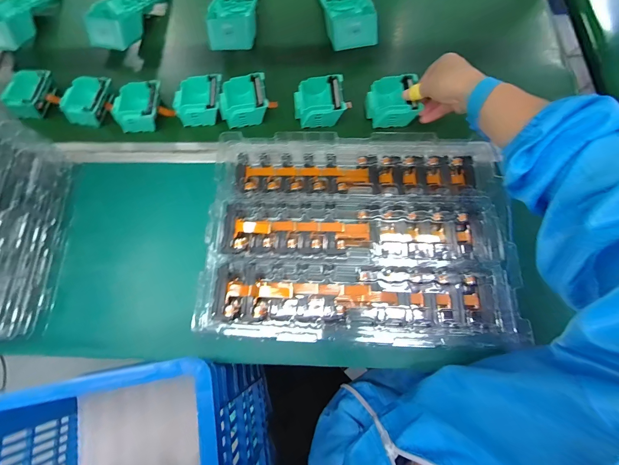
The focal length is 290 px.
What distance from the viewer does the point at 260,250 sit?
1.250 ft

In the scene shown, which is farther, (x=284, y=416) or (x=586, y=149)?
(x=284, y=416)

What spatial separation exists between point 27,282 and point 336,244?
427mm

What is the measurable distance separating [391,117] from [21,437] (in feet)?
2.936

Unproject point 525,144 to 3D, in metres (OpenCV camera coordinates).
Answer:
(0.225, -0.092, 0.300)

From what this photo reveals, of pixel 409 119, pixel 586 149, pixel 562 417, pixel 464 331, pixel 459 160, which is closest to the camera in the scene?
pixel 562 417

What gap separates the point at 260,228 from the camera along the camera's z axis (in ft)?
1.275

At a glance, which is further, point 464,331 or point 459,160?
point 459,160

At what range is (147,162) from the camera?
0.496 metres

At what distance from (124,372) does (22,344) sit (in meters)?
0.173

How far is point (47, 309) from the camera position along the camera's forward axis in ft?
1.365

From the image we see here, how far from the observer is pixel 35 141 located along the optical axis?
0.408 m

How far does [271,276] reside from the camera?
0.367 metres

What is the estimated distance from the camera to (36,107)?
51.6 centimetres

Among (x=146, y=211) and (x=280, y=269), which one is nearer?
(x=280, y=269)

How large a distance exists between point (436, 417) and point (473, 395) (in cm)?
4.4

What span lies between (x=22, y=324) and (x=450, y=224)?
0.593 meters

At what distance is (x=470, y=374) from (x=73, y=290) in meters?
0.551

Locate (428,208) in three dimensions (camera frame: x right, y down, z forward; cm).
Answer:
(15.8, -3.2, 38.2)

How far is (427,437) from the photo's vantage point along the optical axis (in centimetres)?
23.7

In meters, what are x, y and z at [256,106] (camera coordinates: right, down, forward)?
(-0.087, -0.207, 0.472)

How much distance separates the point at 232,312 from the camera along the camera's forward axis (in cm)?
34.4

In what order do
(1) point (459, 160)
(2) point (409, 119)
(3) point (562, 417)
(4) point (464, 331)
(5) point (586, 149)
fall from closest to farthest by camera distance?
(3) point (562, 417) < (5) point (586, 149) < (4) point (464, 331) < (1) point (459, 160) < (2) point (409, 119)
